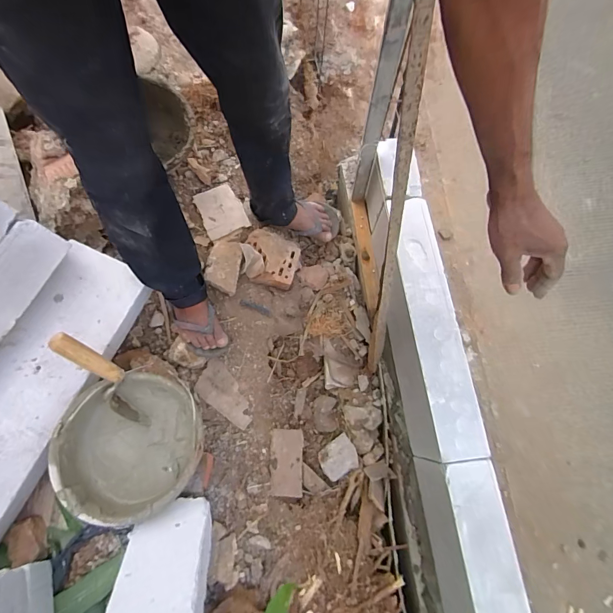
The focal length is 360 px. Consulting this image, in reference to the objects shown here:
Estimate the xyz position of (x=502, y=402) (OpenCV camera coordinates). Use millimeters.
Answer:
(882, 431, 1658)

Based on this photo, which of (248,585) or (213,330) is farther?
(213,330)

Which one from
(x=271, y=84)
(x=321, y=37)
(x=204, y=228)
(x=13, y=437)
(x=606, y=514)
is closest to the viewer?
(x=271, y=84)

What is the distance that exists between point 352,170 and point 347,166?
0.094 feet

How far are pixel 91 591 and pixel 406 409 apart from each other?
2.340 ft

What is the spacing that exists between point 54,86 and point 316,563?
89.5 cm

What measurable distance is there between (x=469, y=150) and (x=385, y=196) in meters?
1.192

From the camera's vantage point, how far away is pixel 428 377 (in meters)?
0.751

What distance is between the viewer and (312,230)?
3.313 feet

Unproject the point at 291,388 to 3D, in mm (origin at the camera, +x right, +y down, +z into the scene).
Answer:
(-38, 211, 957)

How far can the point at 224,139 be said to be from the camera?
3.424 feet

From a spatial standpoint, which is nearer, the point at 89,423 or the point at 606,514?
the point at 89,423

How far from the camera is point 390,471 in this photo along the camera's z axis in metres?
0.922

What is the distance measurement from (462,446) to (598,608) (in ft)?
4.336

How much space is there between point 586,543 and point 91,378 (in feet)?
5.991

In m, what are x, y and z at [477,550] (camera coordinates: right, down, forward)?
(0.301, 0.427, 0.656)

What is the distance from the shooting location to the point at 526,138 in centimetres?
35.6

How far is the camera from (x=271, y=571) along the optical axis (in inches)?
28.79

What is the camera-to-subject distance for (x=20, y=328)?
0.719 m

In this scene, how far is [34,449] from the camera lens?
2.249 feet

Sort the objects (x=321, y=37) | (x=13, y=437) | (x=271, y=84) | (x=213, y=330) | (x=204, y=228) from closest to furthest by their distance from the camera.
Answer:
(x=271, y=84) < (x=13, y=437) < (x=213, y=330) < (x=204, y=228) < (x=321, y=37)

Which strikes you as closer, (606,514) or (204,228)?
(204,228)

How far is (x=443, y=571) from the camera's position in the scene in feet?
2.488
